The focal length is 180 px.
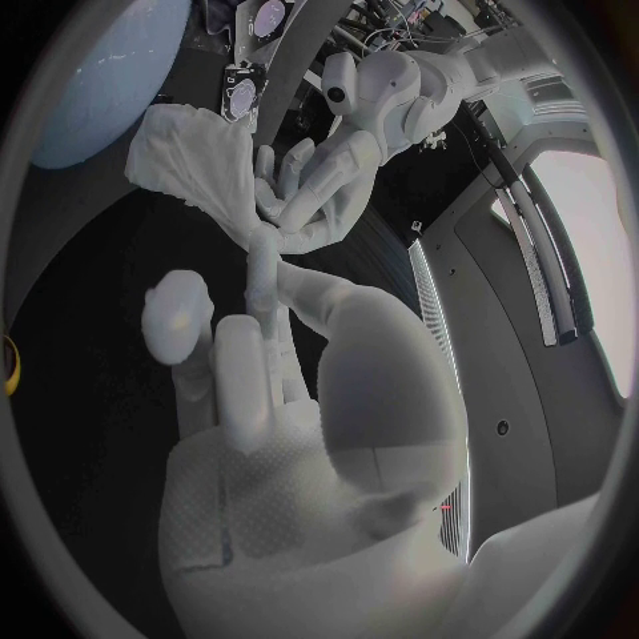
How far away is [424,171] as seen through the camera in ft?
6.130

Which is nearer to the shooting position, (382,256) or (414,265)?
(382,256)

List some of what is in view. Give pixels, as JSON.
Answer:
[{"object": "mask", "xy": [197, 163]}]

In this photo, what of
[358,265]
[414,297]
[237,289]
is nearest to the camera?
[237,289]

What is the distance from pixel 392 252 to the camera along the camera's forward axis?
5.743 feet

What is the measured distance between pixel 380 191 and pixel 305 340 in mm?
2218

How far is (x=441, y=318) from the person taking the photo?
1407 millimetres

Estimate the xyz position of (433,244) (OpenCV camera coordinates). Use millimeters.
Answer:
(1563, -789, 1977)

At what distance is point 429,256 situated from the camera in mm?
1955

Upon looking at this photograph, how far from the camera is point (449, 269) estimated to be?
1589 mm

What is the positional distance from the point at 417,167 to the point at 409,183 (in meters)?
0.221

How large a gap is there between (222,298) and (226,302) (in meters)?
0.018

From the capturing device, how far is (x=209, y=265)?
1.812 ft

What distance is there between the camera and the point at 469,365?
40.59 inches

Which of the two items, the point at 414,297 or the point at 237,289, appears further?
the point at 414,297

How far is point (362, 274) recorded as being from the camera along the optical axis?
3.738ft

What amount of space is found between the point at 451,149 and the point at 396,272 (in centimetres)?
191.4

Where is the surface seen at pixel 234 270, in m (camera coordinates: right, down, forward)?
(-0.290, -0.141, 0.606)
